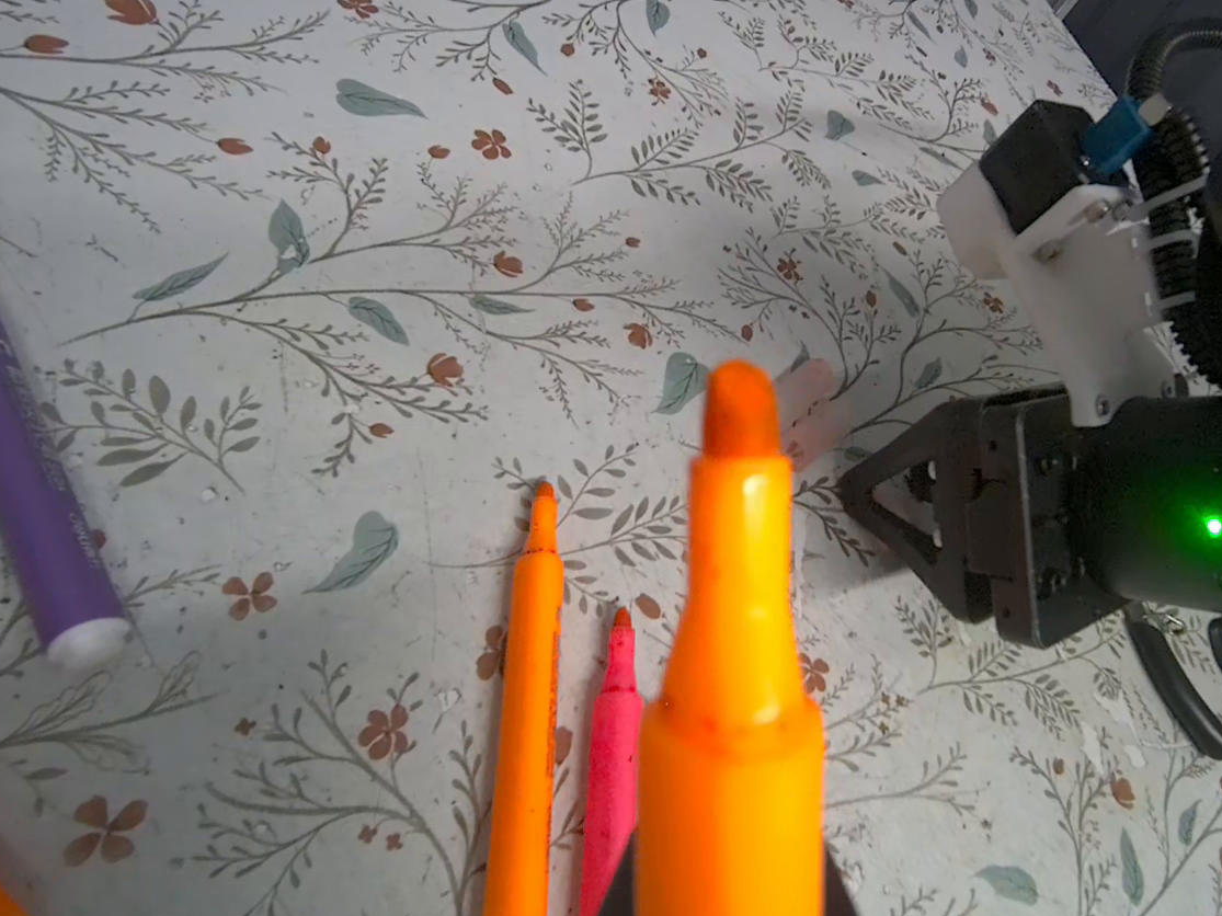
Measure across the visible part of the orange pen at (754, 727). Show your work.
Physical span ≈ 1.4 cm
Edges: (646, 727), (823, 728)
Span in pixels = √((823 - 646)² + (728 - 727)²) = 177 px
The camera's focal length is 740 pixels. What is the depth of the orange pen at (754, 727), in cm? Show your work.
Distance from the camera = focal length × physical span / span in pixels = 740 × 1.4 / 177 = 5.9 cm
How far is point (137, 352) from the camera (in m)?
0.210
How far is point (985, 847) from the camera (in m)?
0.255
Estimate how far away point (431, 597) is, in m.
0.214
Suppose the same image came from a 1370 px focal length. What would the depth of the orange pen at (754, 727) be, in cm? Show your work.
Distance from the camera = focal length × physical span / span in pixels = 1370 × 1.4 / 177 = 10.8 cm
